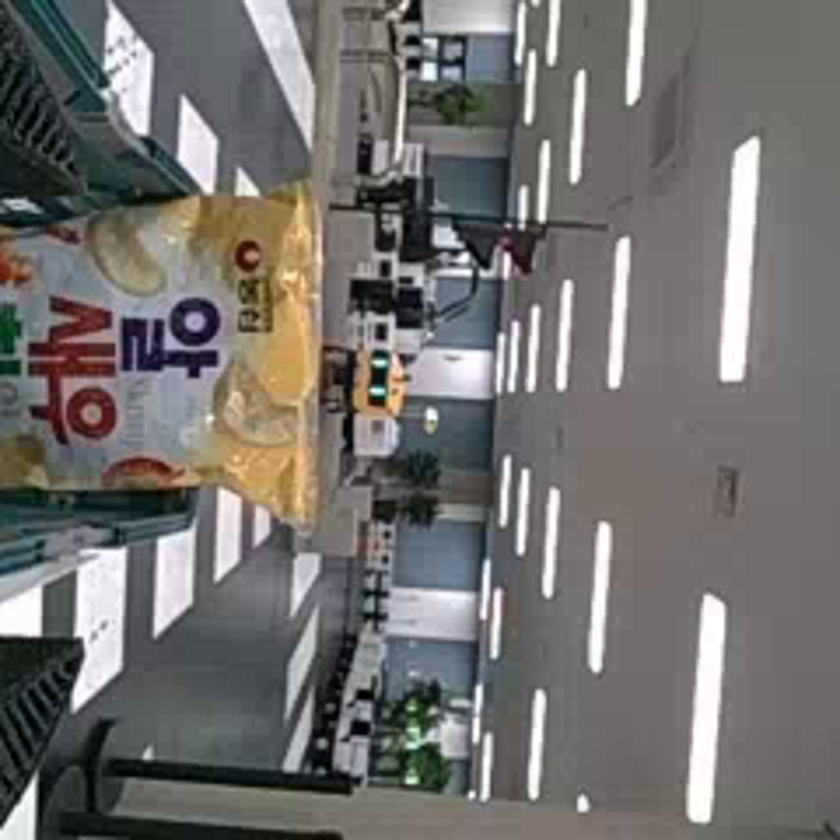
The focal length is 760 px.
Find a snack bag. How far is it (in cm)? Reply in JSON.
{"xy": [117, 327], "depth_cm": 40.0}
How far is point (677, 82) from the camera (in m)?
5.317
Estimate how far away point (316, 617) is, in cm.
843.3
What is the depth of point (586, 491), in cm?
725.0
